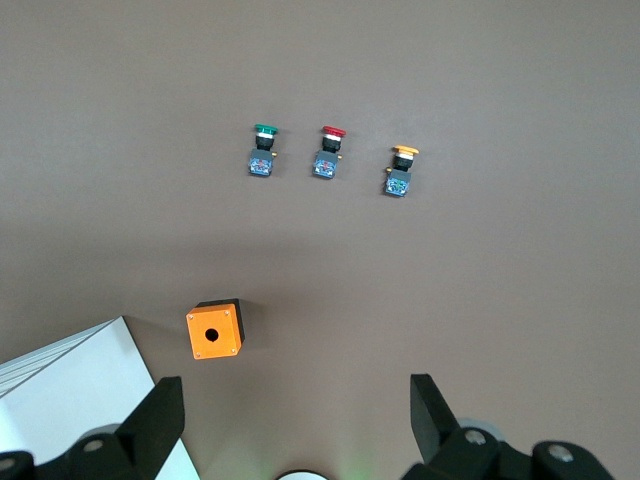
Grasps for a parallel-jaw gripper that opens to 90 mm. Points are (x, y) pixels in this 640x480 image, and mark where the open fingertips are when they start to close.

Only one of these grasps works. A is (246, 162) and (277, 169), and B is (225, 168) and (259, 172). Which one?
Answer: A

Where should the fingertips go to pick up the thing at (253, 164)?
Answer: [[246, 158], [279, 166]]

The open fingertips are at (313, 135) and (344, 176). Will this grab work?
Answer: Yes

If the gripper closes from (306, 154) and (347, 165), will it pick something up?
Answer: Yes

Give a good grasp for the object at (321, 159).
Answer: [[313, 148], [345, 157]]

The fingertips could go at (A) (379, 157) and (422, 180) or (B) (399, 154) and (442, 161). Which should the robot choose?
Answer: A

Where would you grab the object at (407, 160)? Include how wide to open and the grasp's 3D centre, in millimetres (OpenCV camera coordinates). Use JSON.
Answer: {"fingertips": [[384, 166], [415, 176]], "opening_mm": 54, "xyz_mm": [127, -115, 635]}

